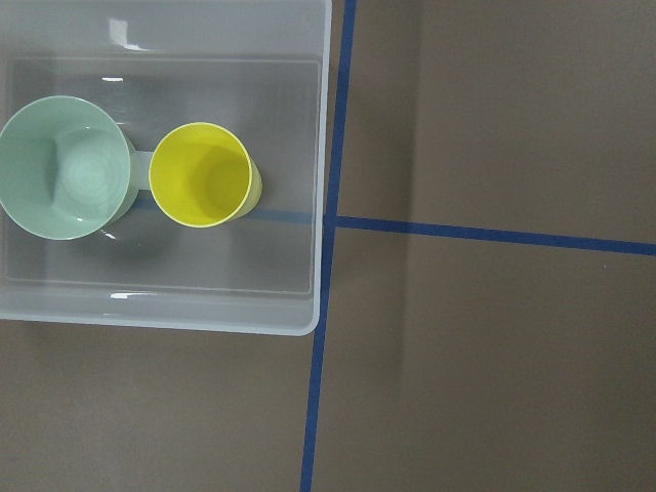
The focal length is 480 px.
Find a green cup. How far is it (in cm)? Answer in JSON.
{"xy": [67, 176], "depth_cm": 43.7}
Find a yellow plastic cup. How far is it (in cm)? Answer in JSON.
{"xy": [203, 174], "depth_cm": 41.9}
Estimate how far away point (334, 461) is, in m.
0.429
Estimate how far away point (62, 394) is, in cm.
44.2
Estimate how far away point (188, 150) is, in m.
0.379
